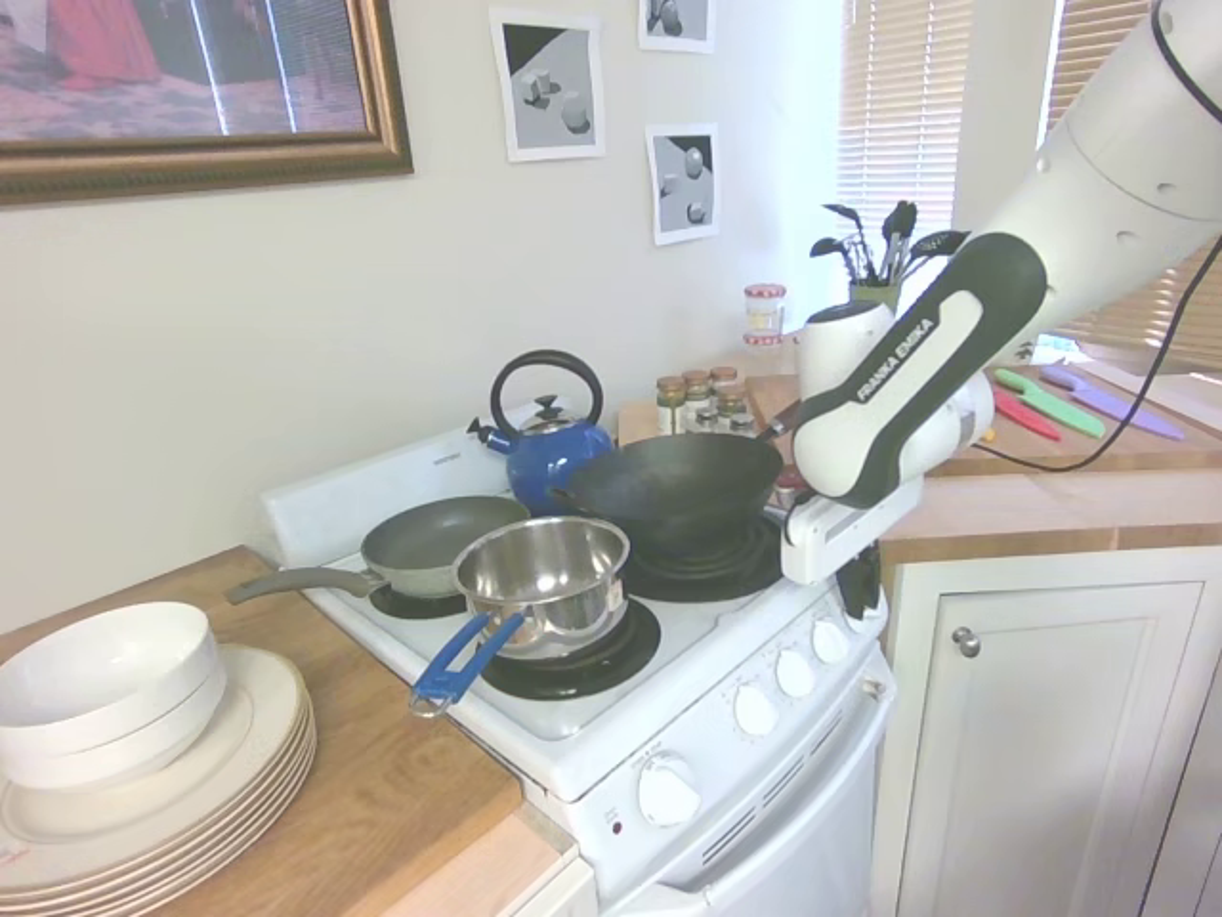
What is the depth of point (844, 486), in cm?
58.5
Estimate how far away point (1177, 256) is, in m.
0.433
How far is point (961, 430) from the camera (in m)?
0.603
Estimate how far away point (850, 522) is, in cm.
75.0
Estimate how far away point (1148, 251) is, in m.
0.423
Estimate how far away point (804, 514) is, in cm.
71.6
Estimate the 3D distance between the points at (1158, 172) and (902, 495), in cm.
44.5
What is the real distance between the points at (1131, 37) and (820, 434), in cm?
30.0
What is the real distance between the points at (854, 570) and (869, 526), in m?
0.051
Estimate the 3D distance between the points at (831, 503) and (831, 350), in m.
0.151
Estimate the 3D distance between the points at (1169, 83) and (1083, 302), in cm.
12.2
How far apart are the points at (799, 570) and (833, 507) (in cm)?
6.9
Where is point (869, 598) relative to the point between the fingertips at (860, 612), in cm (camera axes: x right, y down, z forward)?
0.5, -1.8, -1.6
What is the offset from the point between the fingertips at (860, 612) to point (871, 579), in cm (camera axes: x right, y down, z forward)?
0.5, -4.0, -2.3
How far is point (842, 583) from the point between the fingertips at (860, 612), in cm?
5.0
